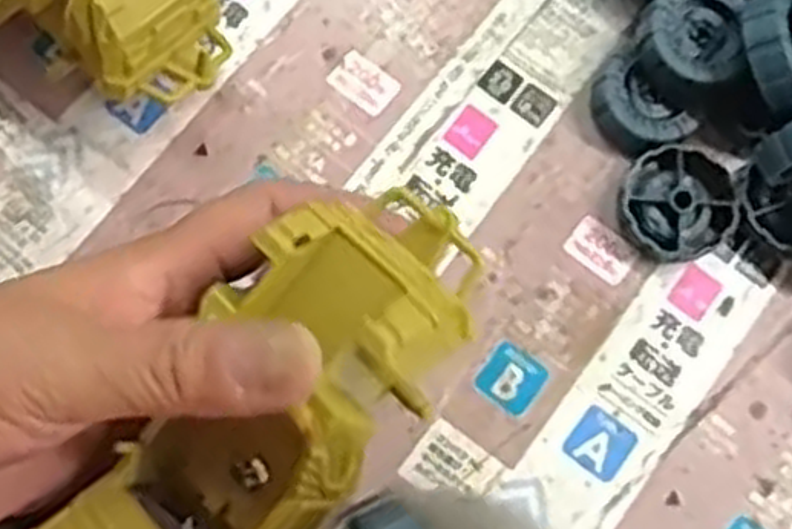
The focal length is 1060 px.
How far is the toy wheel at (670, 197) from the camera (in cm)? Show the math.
Edges: (615, 205), (740, 205)
True span ≈ 4.3 cm
Apparent span = 740 - 615 = 125 px
Distance from the camera = focal length · true span / apparent span = 1060 · 4.3 / 125 = 36.5 cm
